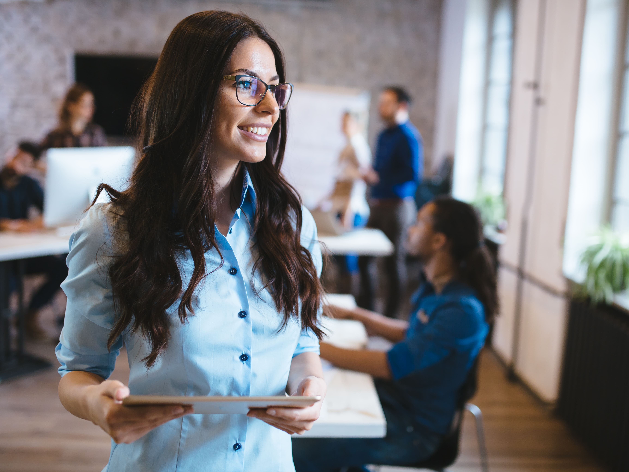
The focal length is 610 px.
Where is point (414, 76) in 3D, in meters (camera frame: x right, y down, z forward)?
(1.08, -1.71, 6.51)

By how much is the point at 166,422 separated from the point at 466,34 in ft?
17.2

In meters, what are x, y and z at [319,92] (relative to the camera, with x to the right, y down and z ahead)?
(0.05, -1.31, 5.55)

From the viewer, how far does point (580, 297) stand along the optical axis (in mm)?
2928

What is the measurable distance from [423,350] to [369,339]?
258 centimetres

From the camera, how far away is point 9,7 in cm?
609

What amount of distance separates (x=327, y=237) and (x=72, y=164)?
4.85ft

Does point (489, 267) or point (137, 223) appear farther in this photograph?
point (489, 267)

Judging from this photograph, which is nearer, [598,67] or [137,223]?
[137,223]

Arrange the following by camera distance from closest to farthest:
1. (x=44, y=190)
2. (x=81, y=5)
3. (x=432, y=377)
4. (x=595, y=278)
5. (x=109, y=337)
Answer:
(x=109, y=337) < (x=432, y=377) < (x=595, y=278) < (x=44, y=190) < (x=81, y=5)

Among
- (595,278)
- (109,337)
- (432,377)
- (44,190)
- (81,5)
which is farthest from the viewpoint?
(81,5)

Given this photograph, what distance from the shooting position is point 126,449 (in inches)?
41.8

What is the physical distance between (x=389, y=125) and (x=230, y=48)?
3837 mm

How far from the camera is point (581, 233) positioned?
316 centimetres

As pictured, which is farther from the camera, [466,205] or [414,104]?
[414,104]

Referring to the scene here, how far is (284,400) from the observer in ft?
2.95

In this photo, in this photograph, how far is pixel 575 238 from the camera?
3.15m

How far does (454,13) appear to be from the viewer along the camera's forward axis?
5898 millimetres

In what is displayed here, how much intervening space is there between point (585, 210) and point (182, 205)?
266 cm

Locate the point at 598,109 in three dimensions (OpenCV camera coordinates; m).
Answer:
(1.45, -0.65, 3.06)

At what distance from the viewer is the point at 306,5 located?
20.8 feet

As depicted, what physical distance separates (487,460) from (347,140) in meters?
2.85

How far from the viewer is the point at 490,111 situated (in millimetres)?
5470
